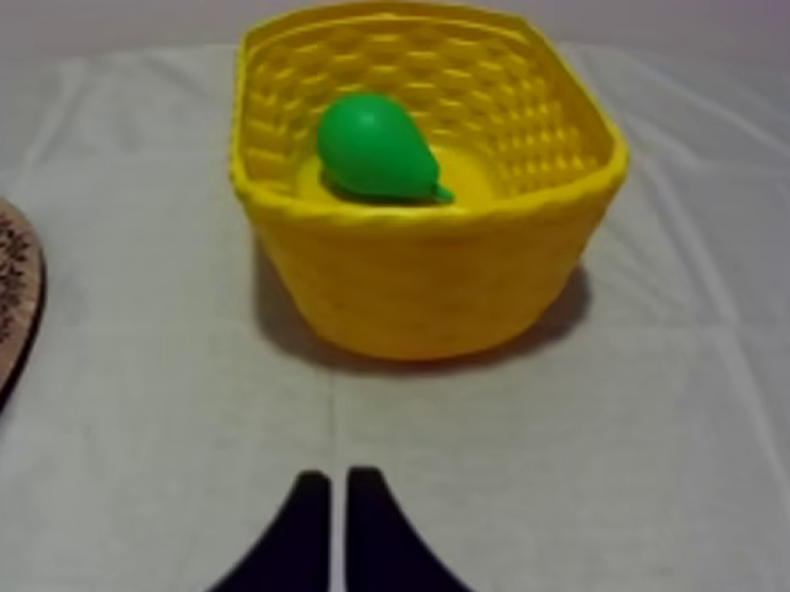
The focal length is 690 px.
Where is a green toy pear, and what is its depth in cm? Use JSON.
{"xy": [379, 165], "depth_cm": 40.4}
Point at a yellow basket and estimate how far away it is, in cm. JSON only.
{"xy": [422, 280], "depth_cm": 28.1}
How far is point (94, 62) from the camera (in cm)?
58.3
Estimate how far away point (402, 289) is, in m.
0.286
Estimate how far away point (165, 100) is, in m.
0.524
